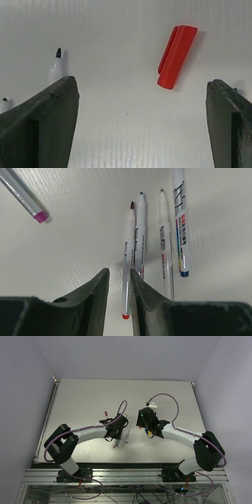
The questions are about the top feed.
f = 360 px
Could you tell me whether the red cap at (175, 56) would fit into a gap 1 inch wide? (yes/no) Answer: Yes.
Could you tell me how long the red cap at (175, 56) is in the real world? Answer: About 1.6 inches.
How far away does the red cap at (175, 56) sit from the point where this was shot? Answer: About 8.8 inches.
